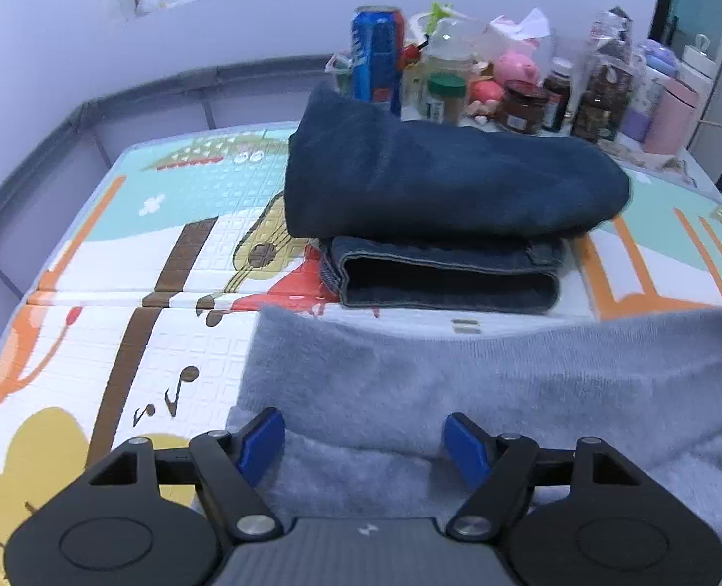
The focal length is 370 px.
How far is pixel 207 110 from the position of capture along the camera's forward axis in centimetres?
120.3

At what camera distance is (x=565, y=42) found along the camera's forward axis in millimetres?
447

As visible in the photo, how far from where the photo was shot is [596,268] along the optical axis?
0.298m

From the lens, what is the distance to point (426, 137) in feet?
0.984

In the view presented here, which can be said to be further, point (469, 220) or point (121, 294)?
point (121, 294)

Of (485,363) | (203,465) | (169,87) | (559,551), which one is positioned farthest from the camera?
(169,87)

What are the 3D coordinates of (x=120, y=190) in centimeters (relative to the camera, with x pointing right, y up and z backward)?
(-32.1, 14.5, -40.9)

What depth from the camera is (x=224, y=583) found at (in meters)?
0.040

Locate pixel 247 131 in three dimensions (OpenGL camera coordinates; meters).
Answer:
(-0.156, 0.225, -0.459)

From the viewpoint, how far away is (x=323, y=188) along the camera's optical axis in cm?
25.5

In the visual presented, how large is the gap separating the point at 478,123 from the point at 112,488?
0.563 meters

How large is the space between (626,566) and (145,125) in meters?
1.703

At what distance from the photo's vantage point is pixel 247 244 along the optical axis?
1.055 feet

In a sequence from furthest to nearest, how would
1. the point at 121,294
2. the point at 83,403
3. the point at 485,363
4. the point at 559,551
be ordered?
the point at 121,294, the point at 83,403, the point at 485,363, the point at 559,551

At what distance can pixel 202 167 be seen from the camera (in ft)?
1.371

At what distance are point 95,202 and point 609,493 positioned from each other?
565 millimetres

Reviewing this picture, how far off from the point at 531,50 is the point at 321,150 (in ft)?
1.503

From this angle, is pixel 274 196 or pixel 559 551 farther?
pixel 274 196

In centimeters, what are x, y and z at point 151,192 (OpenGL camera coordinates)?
(-25.9, 13.0, -39.6)

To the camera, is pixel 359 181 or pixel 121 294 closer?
pixel 359 181

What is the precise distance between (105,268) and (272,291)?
20.0 centimetres

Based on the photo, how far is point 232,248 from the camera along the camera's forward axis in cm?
32.0

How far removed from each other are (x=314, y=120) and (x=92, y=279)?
0.270 meters
